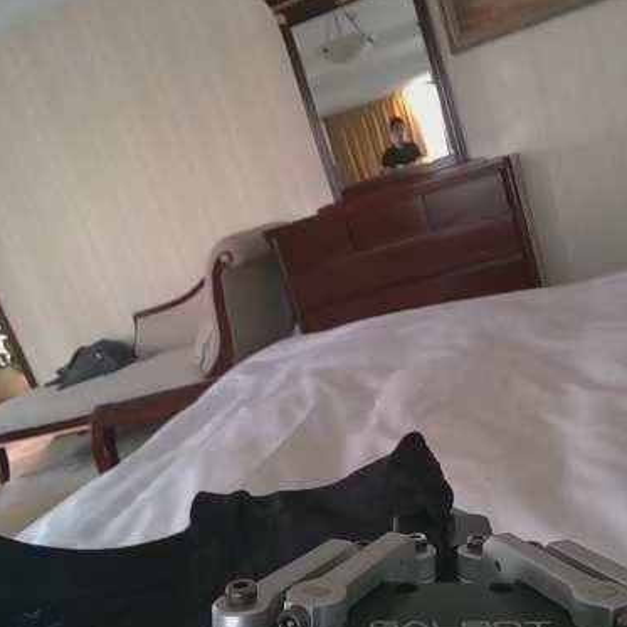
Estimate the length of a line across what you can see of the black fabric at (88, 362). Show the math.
Real size ≈ 45.4 cm
Opposite edges: (55, 376), (132, 346)
Size in pixels = √((132 - 55)² + (376 - 346)²) = 83 px
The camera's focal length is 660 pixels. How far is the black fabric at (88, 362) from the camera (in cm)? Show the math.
Depth = focal length × real size / size in pixels = 660 × 45.4 / 83 = 361.0 cm
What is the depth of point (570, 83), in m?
2.976
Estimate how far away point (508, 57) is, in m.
2.999
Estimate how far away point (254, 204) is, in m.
3.488
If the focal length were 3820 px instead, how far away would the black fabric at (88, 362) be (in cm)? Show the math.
Depth = focal length × real size / size in pixels = 3820 × 45.4 / 83 = 2089.5 cm
